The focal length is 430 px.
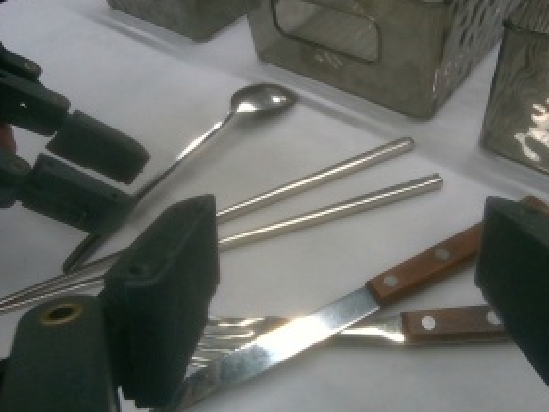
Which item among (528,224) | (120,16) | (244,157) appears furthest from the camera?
(120,16)

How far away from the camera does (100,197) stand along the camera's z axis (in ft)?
0.605

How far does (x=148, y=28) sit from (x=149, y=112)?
12.8cm

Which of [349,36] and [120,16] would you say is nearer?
[349,36]

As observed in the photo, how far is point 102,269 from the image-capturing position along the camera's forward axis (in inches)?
9.01

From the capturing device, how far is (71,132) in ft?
0.688

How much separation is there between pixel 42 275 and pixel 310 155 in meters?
0.161

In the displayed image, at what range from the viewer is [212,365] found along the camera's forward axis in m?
0.179

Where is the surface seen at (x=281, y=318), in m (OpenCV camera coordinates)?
(0.003, 0.050, 0.192)

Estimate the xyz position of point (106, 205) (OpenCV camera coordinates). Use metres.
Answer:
(-0.071, -0.001, 0.188)

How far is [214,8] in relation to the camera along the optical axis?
35.4 cm

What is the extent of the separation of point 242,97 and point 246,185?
0.235ft

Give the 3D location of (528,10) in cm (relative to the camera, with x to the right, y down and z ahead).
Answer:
(12.5, -9.6, 19.7)

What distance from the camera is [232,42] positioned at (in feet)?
1.166

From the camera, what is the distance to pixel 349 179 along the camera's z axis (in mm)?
241

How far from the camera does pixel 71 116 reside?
8.17 inches

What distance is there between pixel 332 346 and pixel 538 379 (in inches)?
3.22

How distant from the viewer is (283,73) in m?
0.315

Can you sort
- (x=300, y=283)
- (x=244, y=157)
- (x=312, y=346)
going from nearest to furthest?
(x=312, y=346) → (x=300, y=283) → (x=244, y=157)

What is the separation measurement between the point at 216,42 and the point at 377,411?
0.307 metres

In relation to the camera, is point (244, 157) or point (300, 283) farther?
point (244, 157)

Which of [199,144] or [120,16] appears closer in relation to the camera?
[199,144]

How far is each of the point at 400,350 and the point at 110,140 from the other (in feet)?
0.545
